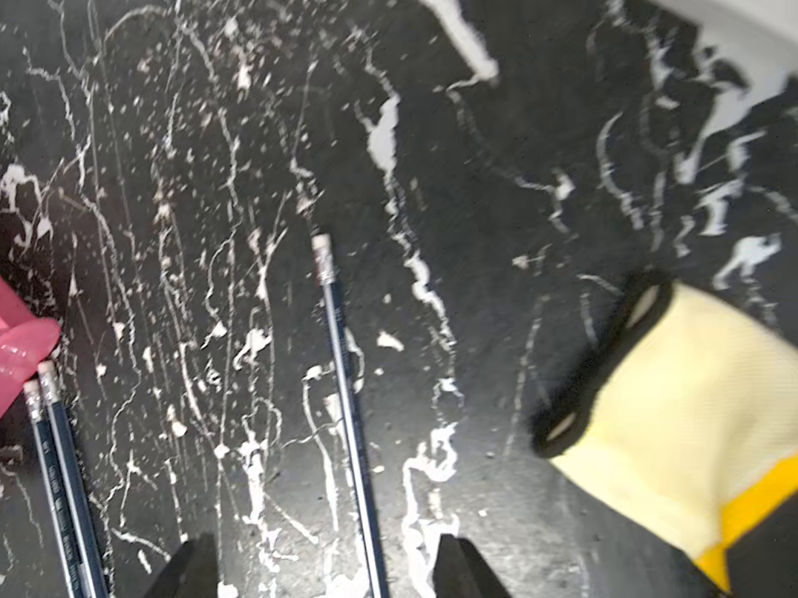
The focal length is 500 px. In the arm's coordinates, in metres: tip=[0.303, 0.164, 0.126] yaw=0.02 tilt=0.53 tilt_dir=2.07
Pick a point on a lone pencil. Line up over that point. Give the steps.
Lone pencil: at (353, 446)
Spot straight below the gripper: (404, 410)
Gap right in the picture ~ -0.020 m
Gap up in the picture ~ -0.015 m
Picture right, in the arm's axes = (cos(yaw), sin(yaw)) = (cos(0.02), sin(0.02)) = (1.000, 0.020)
Picture up, in the arm's axes = (-sin(yaw), cos(yaw)) = (-0.020, 1.000)
Move = gap right * picture right + gap up * picture up = -0.020 * (1.000, 0.020) + (-0.015) * (-0.020, 1.000) = (-0.020, -0.015) m
Target = tip + move = (0.303, 0.164) + (-0.020, -0.015) = (0.283, 0.149) m
Length of the move = sqrt((-0.020)**2 + (-0.015)**2) = 0.025 m
Lined up before the move (within 0.02 m)? 0.025 >= 0.02, so no
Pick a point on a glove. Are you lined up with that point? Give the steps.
Glove: at (715, 415)
Spot straight below the gripper: (404, 410)
Gap right in the picture ~ 0.107 m
Gap up in the picture ~ 0.009 m
Picture right, in the arm's axes = (cos(yaw), sin(yaw)) = (cos(0.02), sin(0.02)) = (1.000, 0.020)
Picture up, in the arm's axes = (-sin(yaw), cos(yaw)) = (-0.020, 1.000)
Move = gap right * picture right + gap up * picture up = 0.107 * (1.000, 0.020) + 0.009 * (-0.020, 1.000) = (0.107, 0.011) m
Target = tip + move = (0.303, 0.164) + (0.107, 0.011) = (0.410, 0.175) m
Length of the move = sqrt(0.107**2 + 0.011**2) = 0.108 m
Lined up (within 0.02 m)? 0.108 >= 0.02, so no
